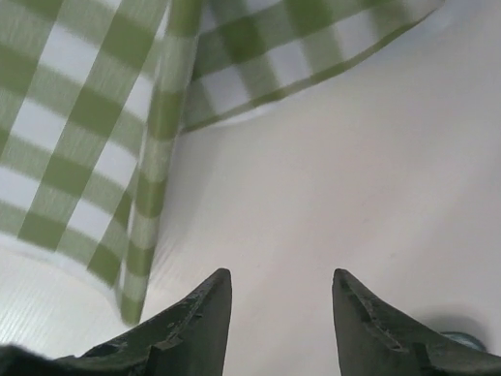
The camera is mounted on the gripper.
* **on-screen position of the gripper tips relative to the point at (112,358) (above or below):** Above.
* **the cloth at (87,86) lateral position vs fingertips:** Left by 12 cm.
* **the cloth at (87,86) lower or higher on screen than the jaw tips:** Higher.
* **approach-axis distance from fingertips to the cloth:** 14 cm.
